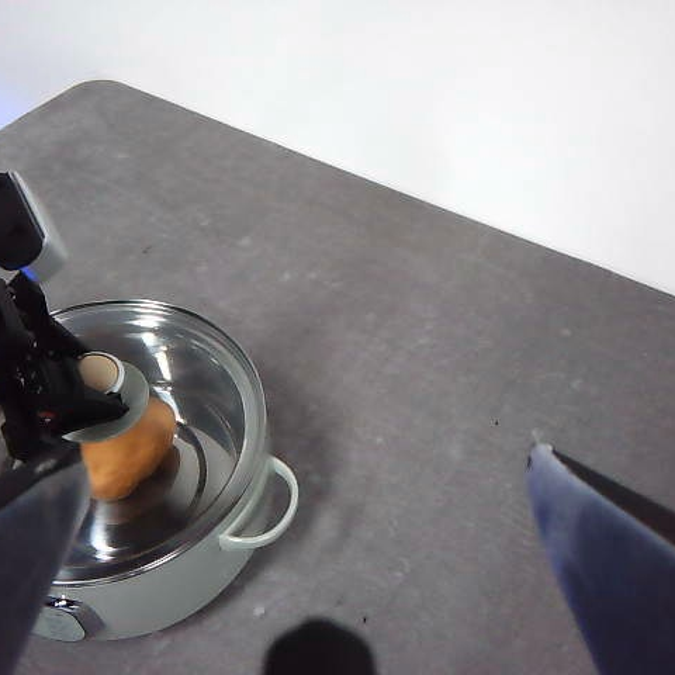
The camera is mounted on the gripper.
[request] To centre the pot at 172,577 in the photo, should the pot at 172,577 be slid right or left, as seen from the camera?
(a) right (b) left
[reply] a
[request] Hit the pot at 172,577 sideways toward the farthest side edge of the frame. Which way is that, right or left?
(a) right (b) left
[reply] a
